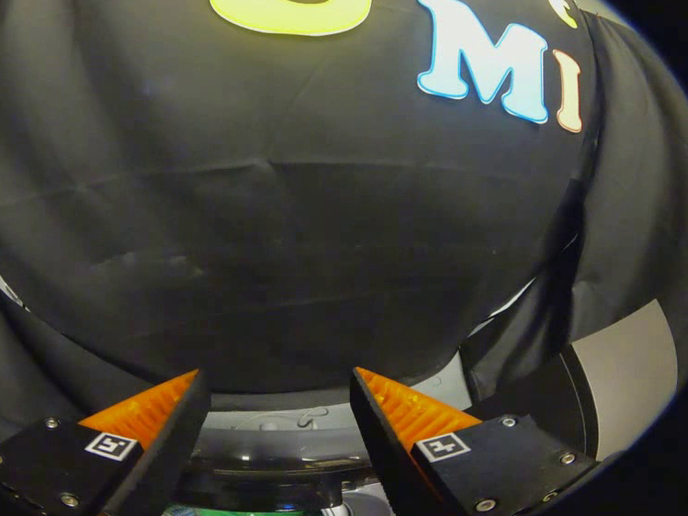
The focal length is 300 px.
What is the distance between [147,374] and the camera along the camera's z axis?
2.090 feet

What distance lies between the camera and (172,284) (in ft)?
1.724

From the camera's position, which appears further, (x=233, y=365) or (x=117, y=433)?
(x=233, y=365)

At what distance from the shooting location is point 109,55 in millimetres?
231

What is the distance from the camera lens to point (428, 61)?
0.434 meters

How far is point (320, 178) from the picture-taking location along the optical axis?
0.524 m

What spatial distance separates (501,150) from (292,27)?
52.0cm

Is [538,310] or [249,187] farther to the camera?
[538,310]

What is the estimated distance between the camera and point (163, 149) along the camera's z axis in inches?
14.87

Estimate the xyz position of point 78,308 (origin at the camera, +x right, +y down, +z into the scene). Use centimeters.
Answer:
(-53.1, 12.8, 42.8)

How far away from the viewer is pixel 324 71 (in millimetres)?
405

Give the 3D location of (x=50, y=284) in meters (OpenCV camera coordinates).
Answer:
(-0.546, 0.064, 0.362)

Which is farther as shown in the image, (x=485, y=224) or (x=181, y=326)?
(x=485, y=224)

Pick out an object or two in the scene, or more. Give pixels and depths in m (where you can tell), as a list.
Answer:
- black cloth wall (262, 211): 0.524 m
- grey panel (630, 367)

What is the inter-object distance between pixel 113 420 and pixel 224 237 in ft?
1.600

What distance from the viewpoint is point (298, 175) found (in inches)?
19.99

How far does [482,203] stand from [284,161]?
18.67 inches

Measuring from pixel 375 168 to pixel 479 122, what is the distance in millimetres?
273
